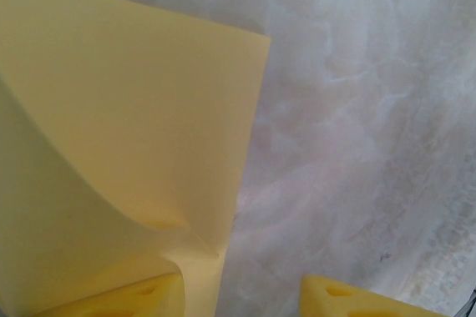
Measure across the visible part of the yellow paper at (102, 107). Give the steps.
Physical size ≈ 6.3 cm
Endpoints: (66, 302), (123, 1)
Apparent size = √((123 - 66)² + (302 - 1)²) = 306 px
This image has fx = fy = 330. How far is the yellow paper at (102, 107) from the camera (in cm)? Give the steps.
Distance from the camera = focal length × physical size / apparent size = 330 × 6.3 / 306 = 6.8 cm
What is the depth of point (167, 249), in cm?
8.4
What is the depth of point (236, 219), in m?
0.099
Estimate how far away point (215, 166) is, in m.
0.084
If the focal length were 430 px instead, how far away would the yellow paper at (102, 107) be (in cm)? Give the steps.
Distance from the camera = focal length × physical size / apparent size = 430 × 6.3 / 306 = 8.9 cm
